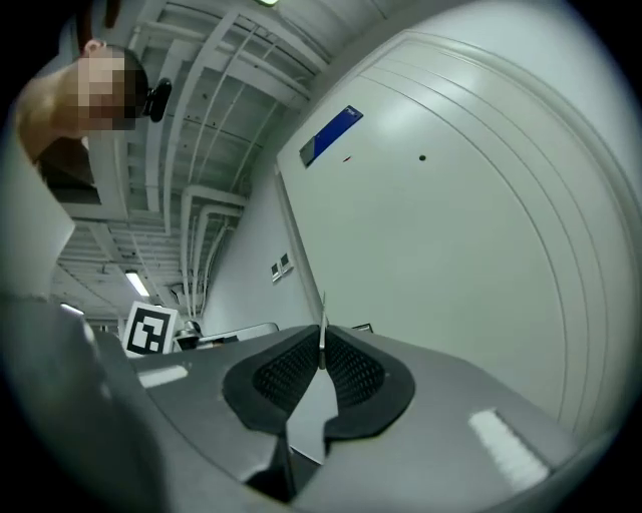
**Which sits closer to the camera, the spot at [244, 311] or the spot at [424, 164], in this frame?**
The spot at [424, 164].

**Which sits closer to the camera, the spot at [397, 249] or the spot at [305, 163], in this frame?**
The spot at [397, 249].

**Which sits closer to the camera, the spot at [298, 292] or the spot at [315, 156], in this frame?**
The spot at [315, 156].

**Give the 3D distance separating the spot at [244, 311] and the spot at [397, 249]. Give it in inches.**
Around 46.6 inches.

**what depth is the spot at [287, 276] at
Give it in inches.**
Around 26.8 inches.

